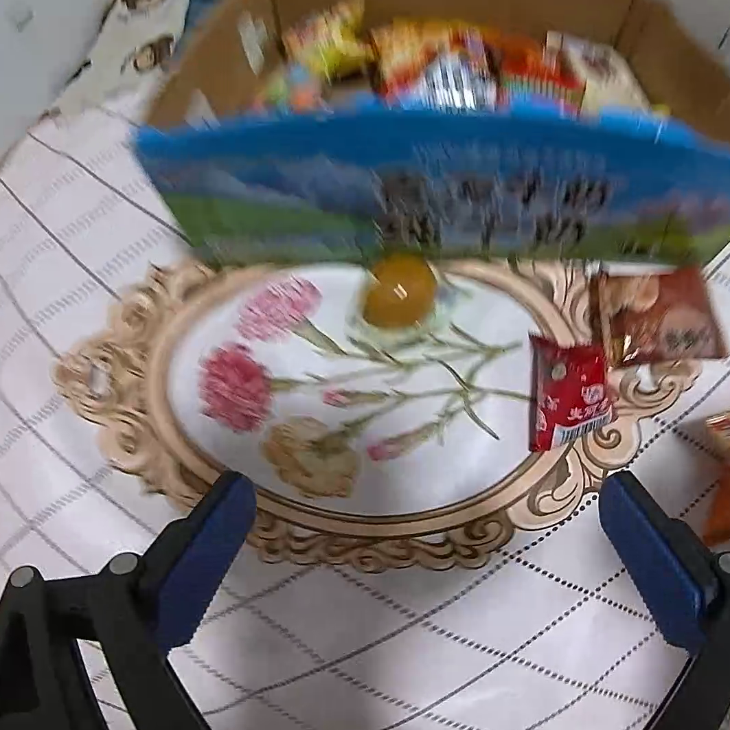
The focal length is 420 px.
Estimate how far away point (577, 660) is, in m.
0.177
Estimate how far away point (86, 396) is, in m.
0.203
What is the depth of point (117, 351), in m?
0.213
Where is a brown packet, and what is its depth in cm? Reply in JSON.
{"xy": [660, 316], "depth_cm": 23.7}
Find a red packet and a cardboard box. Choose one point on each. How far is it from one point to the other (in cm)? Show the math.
Red packet: pixel (572, 397), depth ≈ 21.5 cm
Cardboard box: pixel (206, 155), depth ≈ 15.2 cm
Gap across the image ≈ 20.6 cm
Depth gap = 21.5 - 15.2 = 6.3 cm
Straight-line distance = √(gap across the image² + depth gap²) = √(20.6² + 6.3²) = 21.5 cm
